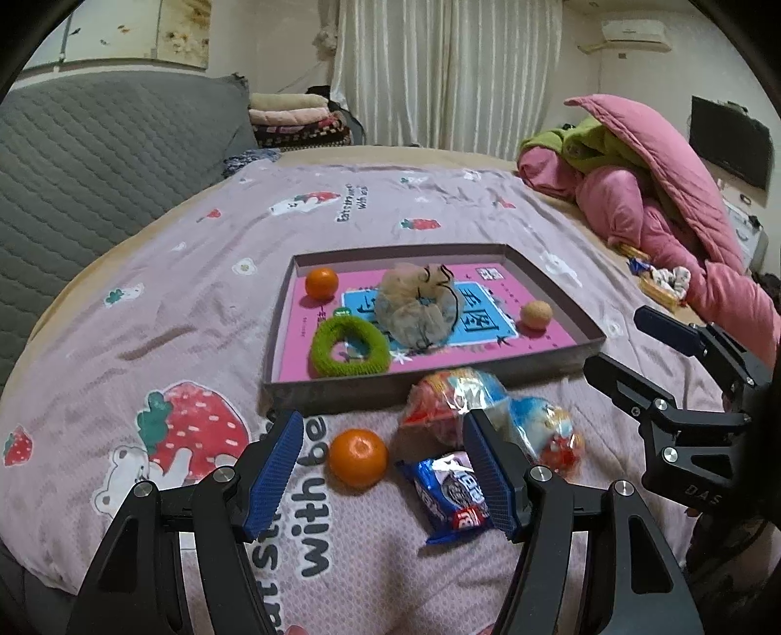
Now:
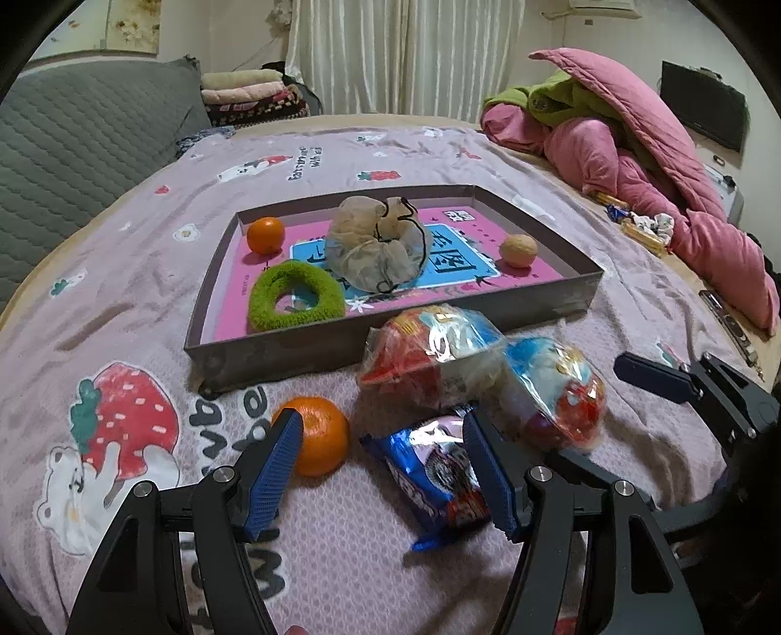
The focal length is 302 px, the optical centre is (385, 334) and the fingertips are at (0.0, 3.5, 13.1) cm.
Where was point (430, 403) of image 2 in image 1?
[449, 442]
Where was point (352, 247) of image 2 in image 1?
[397, 307]
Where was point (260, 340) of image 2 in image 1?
[322, 382]
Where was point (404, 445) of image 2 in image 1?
[428, 470]
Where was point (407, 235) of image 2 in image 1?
[443, 299]
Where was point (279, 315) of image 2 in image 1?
[338, 362]
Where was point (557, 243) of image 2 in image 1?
[571, 308]
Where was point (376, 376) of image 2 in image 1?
[413, 420]
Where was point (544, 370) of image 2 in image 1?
[535, 424]
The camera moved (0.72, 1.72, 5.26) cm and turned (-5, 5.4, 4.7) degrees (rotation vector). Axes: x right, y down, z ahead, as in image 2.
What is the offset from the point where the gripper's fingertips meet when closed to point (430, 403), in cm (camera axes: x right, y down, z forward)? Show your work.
Match in image 1: (449, 442)
Lens distortion: small
Without the rotation = (449, 442) rotated by (5, -5.4, -4.7) degrees = (426, 407)
Disparity in x = 426 - 430 = -4 px, too small to triangulate
Estimated depth ~ 13.7 cm
Right of the camera = (x - centre x) * depth / focal length = (430 - 385) * 13.7 / 302 = 2.0 cm
Down from the camera = (y - centre y) * depth / focal length = (403 - 334) * 13.7 / 302 = 3.1 cm
From the fingertips = (right, down, depth) - fingertips = (2.0, 3.1, 13.7) - (0.0, 3.5, 13.1) = (2.0, -0.4, 0.6) cm
If I closed now, would that point be between the fingertips? maybe
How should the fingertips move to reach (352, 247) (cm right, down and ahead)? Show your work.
Match in image 1: (397, 307)
Lens distortion: too large to triangulate
Estimated depth ~ 22.1 cm
Right of the camera ~ -2.5 cm
Down from the camera ~ -6.6 cm
From the fingertips = (right, down, depth) - fingertips = (-2.5, -6.6, 22.1) - (0.0, 3.5, 13.1) = (-2.5, -10.1, 9.0) cm
If I closed now, would that point be between the fingertips? no
